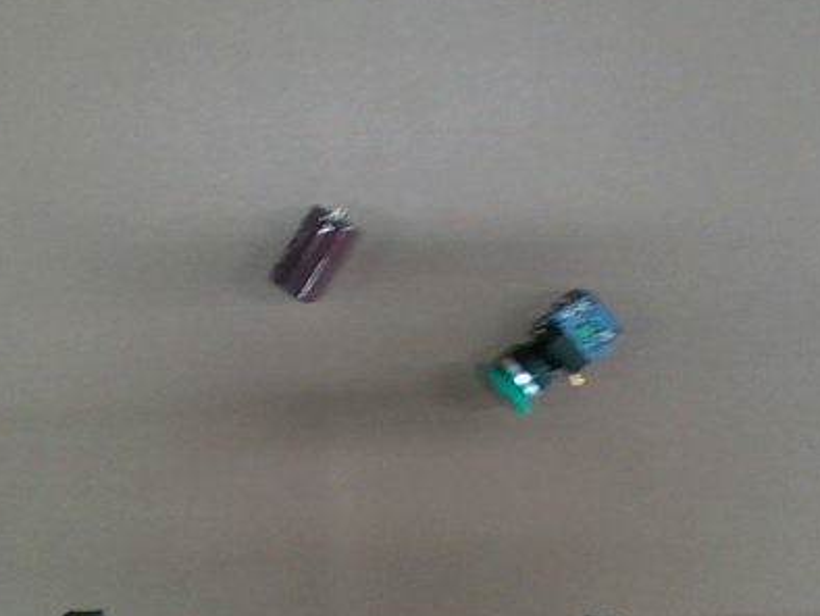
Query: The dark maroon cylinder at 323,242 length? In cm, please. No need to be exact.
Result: 6
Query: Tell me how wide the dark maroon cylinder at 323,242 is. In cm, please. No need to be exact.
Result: 3
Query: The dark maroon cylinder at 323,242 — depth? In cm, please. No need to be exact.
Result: 46
